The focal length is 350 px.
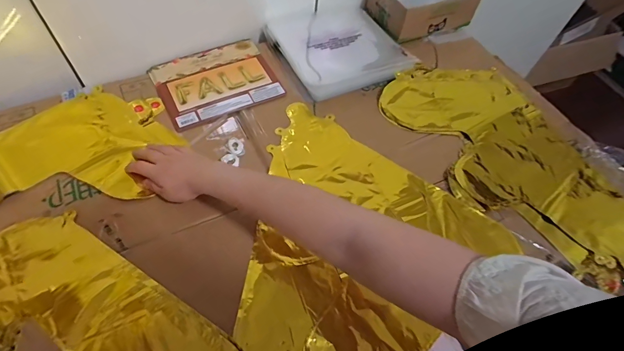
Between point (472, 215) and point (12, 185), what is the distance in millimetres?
665

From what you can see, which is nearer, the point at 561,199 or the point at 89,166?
the point at 89,166

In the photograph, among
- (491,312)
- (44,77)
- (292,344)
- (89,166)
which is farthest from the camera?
(44,77)

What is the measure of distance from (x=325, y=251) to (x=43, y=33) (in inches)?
22.28

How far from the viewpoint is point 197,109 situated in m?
0.58

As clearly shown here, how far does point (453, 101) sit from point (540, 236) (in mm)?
279

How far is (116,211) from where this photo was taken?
1.543 ft

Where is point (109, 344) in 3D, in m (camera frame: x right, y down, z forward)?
(-0.231, 0.192, 0.381)

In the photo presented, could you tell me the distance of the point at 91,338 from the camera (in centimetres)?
38.2

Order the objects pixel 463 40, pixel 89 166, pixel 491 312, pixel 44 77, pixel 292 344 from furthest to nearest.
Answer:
pixel 463 40 > pixel 44 77 > pixel 89 166 > pixel 292 344 > pixel 491 312

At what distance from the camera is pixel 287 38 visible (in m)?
0.75

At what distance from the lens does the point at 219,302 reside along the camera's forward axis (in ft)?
1.37

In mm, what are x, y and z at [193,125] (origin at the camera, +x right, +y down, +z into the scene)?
(-191, -79, 561)

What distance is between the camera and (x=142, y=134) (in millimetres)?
543

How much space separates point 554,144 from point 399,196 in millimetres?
339

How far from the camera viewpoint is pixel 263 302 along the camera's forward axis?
1.389 ft

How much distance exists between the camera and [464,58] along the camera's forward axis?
856 mm

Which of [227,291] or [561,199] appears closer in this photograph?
[227,291]

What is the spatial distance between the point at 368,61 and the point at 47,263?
673mm

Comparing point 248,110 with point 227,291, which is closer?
point 227,291

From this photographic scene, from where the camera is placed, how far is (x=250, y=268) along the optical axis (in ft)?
1.46

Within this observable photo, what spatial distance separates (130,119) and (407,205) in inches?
17.84

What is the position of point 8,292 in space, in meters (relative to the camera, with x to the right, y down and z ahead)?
(-0.367, 0.141, 0.402)
